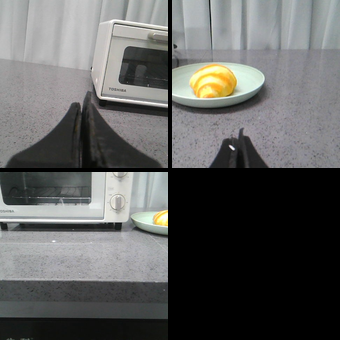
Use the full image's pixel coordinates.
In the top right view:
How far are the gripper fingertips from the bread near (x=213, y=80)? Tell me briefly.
Approximately 0.244 metres.
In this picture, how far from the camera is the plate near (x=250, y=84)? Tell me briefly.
The plate near (x=250, y=84) sits about 0.430 metres away.
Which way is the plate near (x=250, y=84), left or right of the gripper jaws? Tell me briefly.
Hmm, right.
